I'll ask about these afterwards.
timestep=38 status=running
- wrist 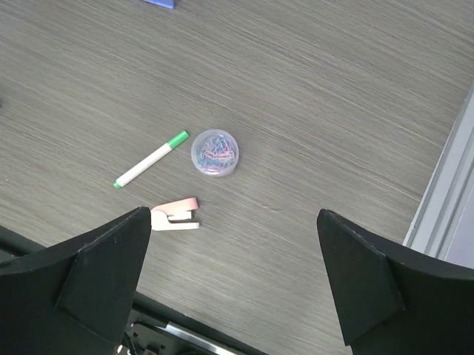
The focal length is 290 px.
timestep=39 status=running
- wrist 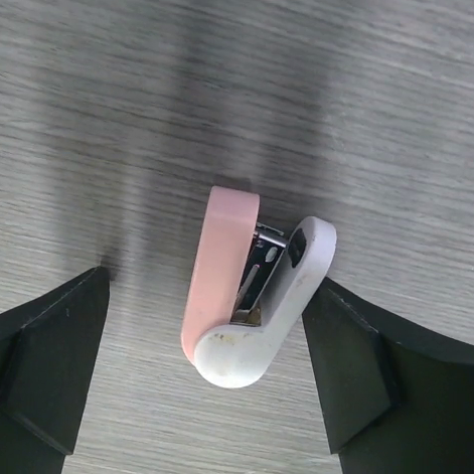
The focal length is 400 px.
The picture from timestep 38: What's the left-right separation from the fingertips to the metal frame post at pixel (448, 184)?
right 32.0 cm
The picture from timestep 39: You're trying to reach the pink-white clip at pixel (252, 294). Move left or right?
right
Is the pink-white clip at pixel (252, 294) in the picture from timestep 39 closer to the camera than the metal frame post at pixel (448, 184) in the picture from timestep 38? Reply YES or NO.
YES
